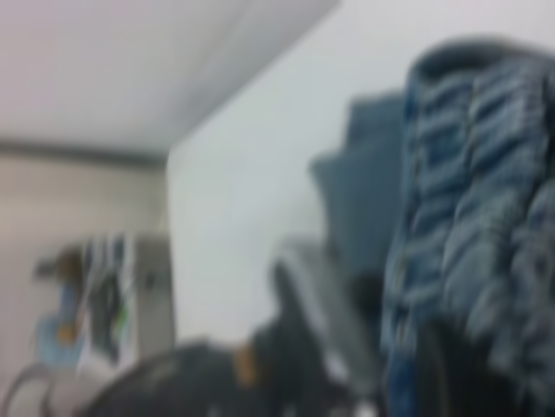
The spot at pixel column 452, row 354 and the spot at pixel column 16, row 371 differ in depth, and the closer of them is the spot at pixel column 452, row 354.
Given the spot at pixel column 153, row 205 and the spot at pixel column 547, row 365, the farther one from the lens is the spot at pixel column 153, row 205.
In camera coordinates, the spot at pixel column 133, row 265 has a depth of 1660 mm.
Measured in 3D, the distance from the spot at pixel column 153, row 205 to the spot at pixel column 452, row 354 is 953 mm.
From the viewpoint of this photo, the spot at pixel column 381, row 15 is 439 mm away.
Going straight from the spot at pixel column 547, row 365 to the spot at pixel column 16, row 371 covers 2961 mm.
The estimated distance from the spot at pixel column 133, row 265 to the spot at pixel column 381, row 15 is 1369 mm.
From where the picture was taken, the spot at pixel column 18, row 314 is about 2633 mm away.
